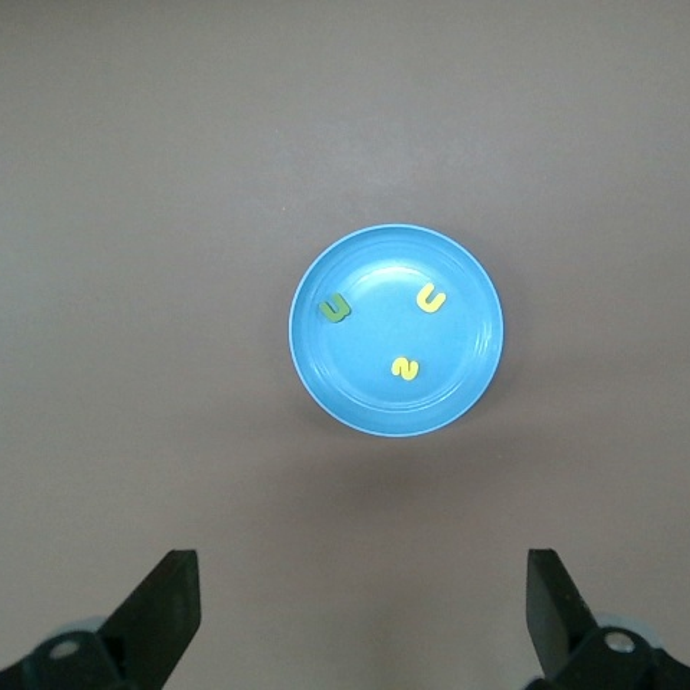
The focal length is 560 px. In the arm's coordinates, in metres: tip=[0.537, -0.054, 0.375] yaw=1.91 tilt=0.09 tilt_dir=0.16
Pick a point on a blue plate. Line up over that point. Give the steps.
Blue plate: pixel (397, 360)
Spot straight below the gripper: (395, 347)
Gap right in the picture: about 0.002 m
Gap up in the picture: about -0.012 m
Picture right, in the arm's axes = (cos(yaw), sin(yaw)) = (cos(1.91), sin(1.91)) = (-0.333, 0.943)
Picture up, in the arm's axes = (-sin(yaw), cos(yaw)) = (-0.943, -0.333)
Move = gap right * picture right + gap up * picture up = 0.002 * (-0.333, 0.943) + (-0.012) * (-0.943, -0.333) = (0.011, 0.006) m
New position = tip + move = (0.537, -0.054) + (0.011, 0.006) = (0.548, -0.048) m
Distance to move = sqrt(0.011^2 + 0.006^2) = 0.013 m
Lined up already (within 0.02 m)? 0.013 < 0.02, so yes
